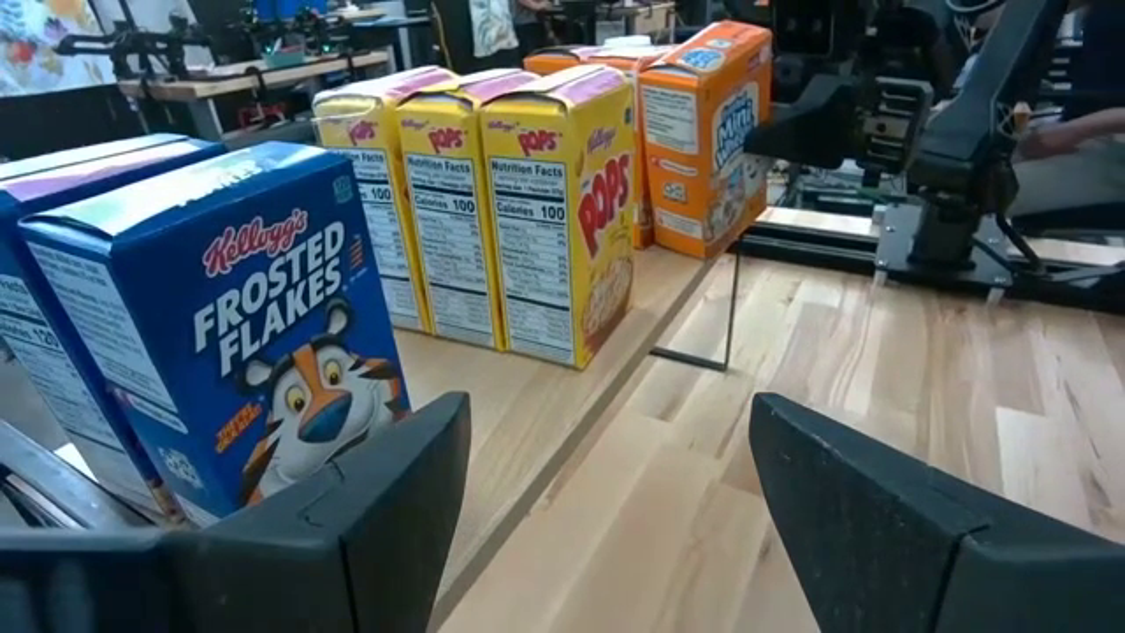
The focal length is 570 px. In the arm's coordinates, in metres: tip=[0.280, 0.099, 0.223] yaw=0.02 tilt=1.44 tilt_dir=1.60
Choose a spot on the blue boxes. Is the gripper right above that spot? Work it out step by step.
Blue boxes: at (264, 334)
Going straight down, the gripper lands: below the picture
Error right in the picture ~ -0.093 m
Error up in the picture ~ 0.048 m
Picture right, in the arm's axes = (cos(yaw), sin(yaw)) = (cos(0.02), sin(0.02)) = (1.000, 0.020)
Picture up, in the arm's axes = (-sin(yaw), cos(yaw)) = (-0.020, 1.000)
Move = error right * picture right + error up * picture up = -0.093 * (1.000, 0.020) + 0.048 * (-0.020, 1.000) = (-0.094, 0.046) m
Target = tip + move = (0.280, 0.099) + (-0.094, 0.046) = (0.186, 0.145) m
Length of the move = sqrt((-0.094)**2 + 0.046**2) = 0.105 m
Lined up (within 0.02 m)? 0.105 >= 0.02, so no
